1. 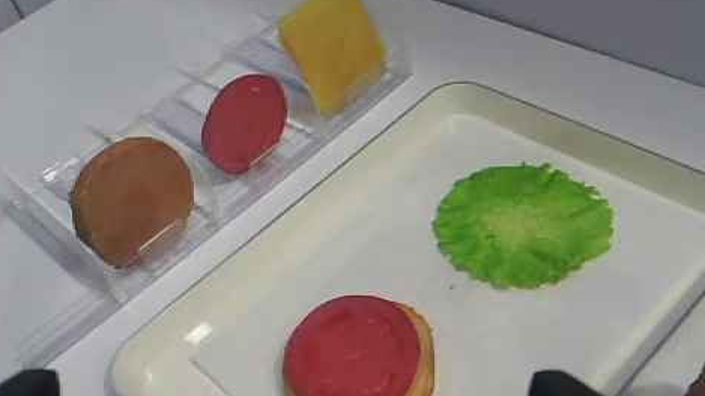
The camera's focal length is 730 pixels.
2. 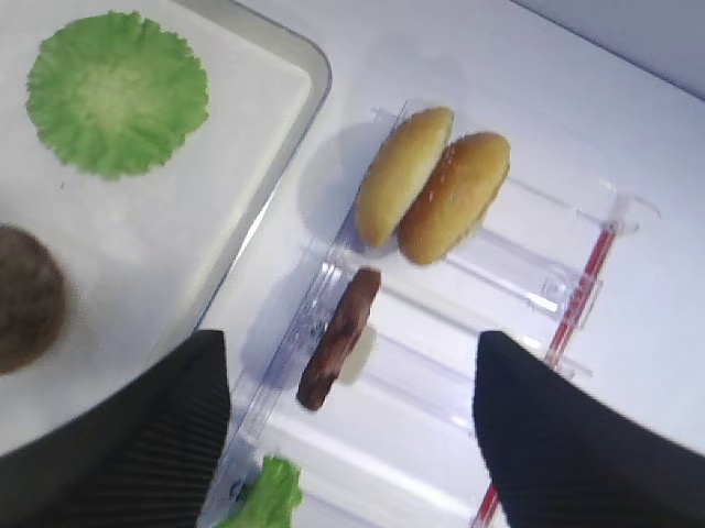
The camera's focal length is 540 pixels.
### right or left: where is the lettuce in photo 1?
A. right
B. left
A

